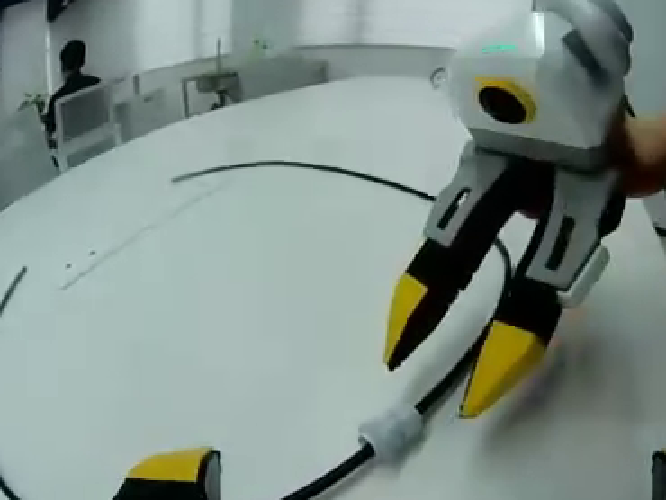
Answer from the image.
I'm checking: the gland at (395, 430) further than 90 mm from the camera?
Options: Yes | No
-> Yes
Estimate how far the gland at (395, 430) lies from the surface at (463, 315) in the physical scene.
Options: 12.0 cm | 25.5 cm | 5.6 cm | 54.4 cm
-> 12.0 cm
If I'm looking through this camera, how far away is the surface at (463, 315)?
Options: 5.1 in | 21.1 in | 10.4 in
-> 10.4 in
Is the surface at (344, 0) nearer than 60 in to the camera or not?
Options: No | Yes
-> No
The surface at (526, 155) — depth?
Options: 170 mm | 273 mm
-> 170 mm
